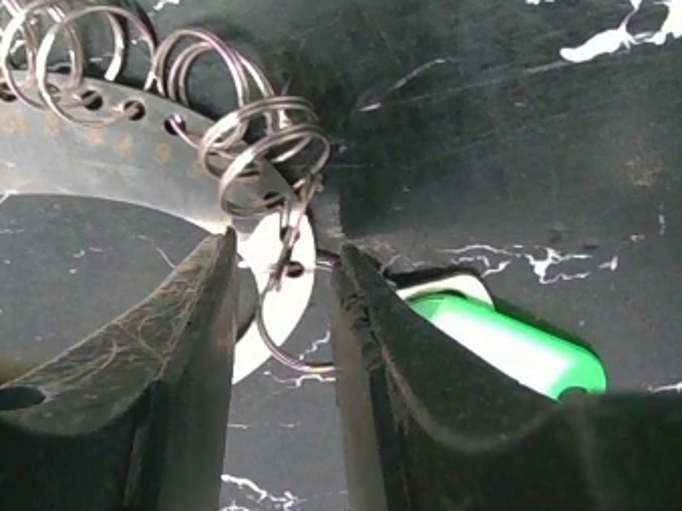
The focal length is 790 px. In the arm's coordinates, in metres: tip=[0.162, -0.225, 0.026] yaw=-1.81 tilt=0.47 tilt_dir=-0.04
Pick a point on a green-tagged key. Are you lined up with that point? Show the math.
Green-tagged key: at (552, 365)
Spot straight below the gripper: (279, 241)
Offset right in the image ≈ 0.056 m
Offset up in the image ≈ -0.026 m
Image right, in the arm's axes = (cos(yaw), sin(yaw)) = (cos(-1.81), sin(-1.81)) = (-0.237, -0.972)
Image up, in the arm's axes = (-sin(yaw), cos(yaw)) = (0.972, -0.237)
Move = offset right × image right + offset up × image up = 0.056 × (-0.237, -0.972) + (-0.026) × (0.972, -0.237) = (-0.039, -0.048) m
New position = tip + move = (0.162, -0.225) + (-0.039, -0.048) = (0.123, -0.273) m
Length of the move = √((-0.039)² + (-0.048)²) = 0.062 m
Lined up (within 0.02 m)? 0.062 ≥ 0.02, so no
